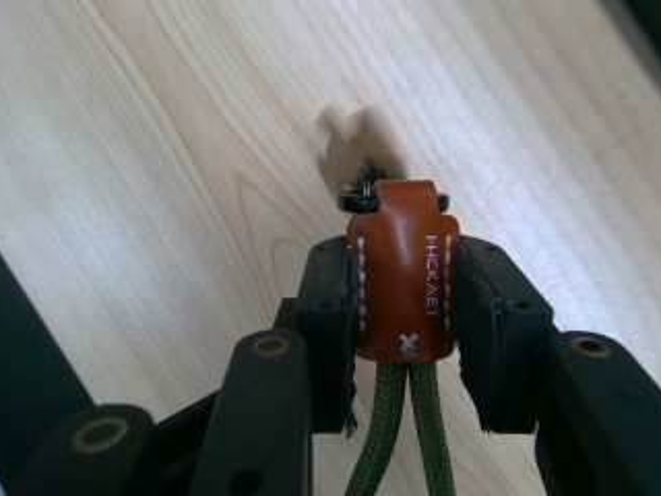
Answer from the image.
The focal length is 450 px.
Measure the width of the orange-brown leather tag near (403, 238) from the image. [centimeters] 2 cm
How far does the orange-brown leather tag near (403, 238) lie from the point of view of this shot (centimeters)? 9 cm
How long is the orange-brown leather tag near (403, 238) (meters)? 0.04 m
